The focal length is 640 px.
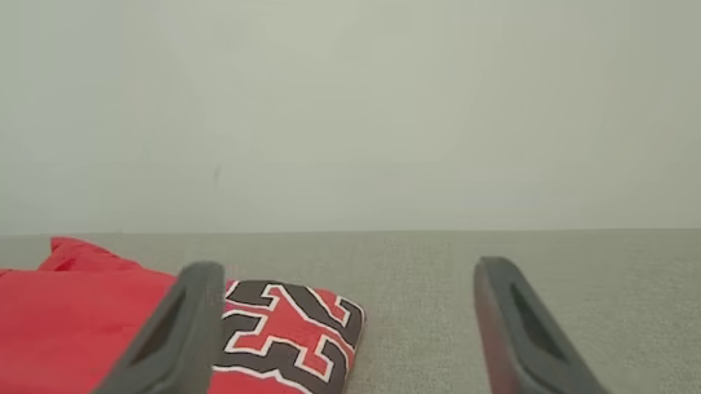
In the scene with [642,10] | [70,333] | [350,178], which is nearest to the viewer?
[70,333]

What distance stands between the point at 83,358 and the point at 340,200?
0.403m

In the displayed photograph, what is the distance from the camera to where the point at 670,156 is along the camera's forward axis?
597mm

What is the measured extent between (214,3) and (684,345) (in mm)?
478

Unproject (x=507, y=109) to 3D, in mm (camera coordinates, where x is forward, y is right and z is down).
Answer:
(601, 149, -83)

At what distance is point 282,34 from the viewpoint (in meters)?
0.601

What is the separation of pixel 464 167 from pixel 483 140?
0.034 m

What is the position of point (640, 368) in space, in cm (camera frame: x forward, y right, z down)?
(32.9, 15.3, 9.1)

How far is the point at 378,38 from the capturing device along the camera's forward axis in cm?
59.0

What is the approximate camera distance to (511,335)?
90 mm

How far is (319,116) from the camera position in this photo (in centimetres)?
62.9

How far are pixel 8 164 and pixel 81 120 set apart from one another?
107mm

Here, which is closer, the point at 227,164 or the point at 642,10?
the point at 642,10

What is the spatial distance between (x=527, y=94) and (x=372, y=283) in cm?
28.1

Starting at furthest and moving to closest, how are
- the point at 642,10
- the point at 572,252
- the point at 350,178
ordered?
1. the point at 350,178
2. the point at 642,10
3. the point at 572,252

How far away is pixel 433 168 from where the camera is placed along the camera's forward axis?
636 mm

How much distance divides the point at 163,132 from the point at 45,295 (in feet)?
1.156

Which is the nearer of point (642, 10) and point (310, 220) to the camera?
point (642, 10)

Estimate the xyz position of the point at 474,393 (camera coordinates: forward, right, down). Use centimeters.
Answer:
(30.9, 6.1, 9.6)

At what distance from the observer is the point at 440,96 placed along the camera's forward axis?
605 millimetres

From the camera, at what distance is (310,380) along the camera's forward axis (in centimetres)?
28.4

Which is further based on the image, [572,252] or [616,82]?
[616,82]

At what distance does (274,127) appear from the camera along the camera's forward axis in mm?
640
